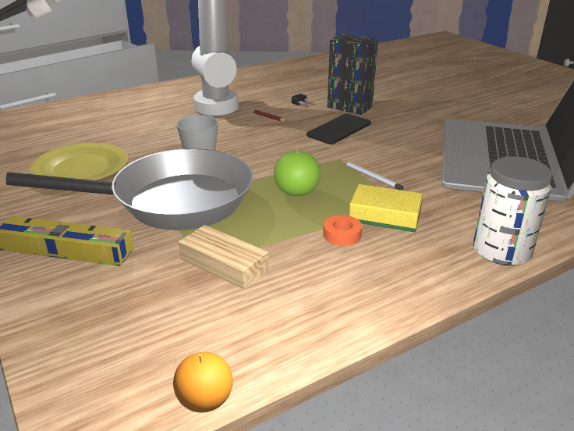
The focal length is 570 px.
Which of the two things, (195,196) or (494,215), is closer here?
(494,215)

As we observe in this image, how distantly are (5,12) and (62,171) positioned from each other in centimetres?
31.4

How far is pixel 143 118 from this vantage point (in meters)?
1.34

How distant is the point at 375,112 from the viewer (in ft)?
4.51

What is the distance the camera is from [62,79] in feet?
5.53

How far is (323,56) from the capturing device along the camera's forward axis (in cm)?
176.8

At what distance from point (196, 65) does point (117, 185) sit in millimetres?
460

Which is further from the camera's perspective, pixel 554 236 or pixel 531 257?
pixel 554 236

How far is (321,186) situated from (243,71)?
706 mm

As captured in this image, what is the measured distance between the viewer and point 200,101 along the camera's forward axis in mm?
1344

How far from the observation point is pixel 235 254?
820 millimetres

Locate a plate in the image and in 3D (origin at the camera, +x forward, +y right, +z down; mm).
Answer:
[81,161], at (1141, -408, -108)

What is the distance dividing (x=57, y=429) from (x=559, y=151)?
39.05 inches

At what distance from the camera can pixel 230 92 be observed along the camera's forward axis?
139.0 cm

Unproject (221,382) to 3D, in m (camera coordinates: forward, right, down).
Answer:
(0.603, -0.069, 0.175)

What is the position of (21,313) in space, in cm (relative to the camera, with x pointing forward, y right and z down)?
(76.3, -35.3, 13.0)

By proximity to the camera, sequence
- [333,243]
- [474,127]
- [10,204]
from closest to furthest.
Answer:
[333,243], [10,204], [474,127]

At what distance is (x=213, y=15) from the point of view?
1253 millimetres

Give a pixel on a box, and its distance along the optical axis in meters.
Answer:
(352, 73), 1.325 meters
